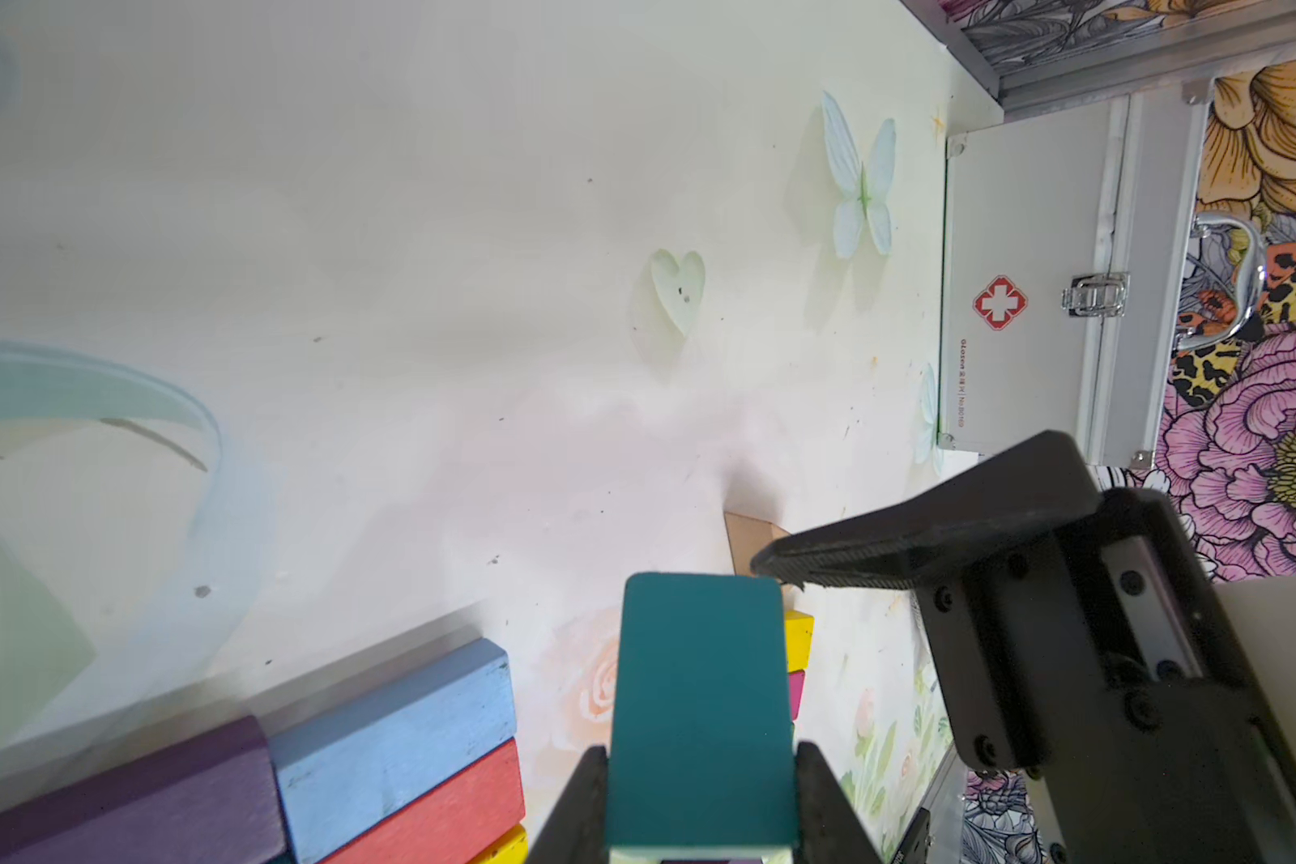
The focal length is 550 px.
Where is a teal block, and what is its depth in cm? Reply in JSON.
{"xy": [703, 798], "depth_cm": 9.0}
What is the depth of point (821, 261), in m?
0.321
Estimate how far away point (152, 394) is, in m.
0.117
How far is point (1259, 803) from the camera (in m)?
0.109
